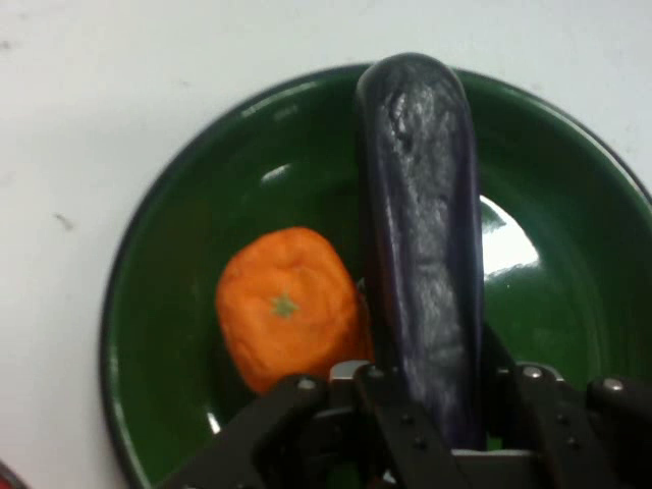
- How far from the green plate near (153, 336) is the orange tangerine near (291, 306)? Round it.
- Around 6 cm
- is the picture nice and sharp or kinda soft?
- it's a bit soft and grainy, with some bright glare on the shiny surface.
- What depth would a depth sensor at the camera report for the orange tangerine near (291, 306)? Round it.
- Around 21 cm
- Between the dark purple eggplant near (424, 245) and the green plate near (153, 336), which is nearer the lens?
- The dark purple eggplant
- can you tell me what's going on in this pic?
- a black gripper is at a dark purple eggplant over a green dish that also has an orange tangerine in it, all on a white surface.
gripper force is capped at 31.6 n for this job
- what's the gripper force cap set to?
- 31.6 n
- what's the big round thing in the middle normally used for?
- it's normally used for holding or serving food.
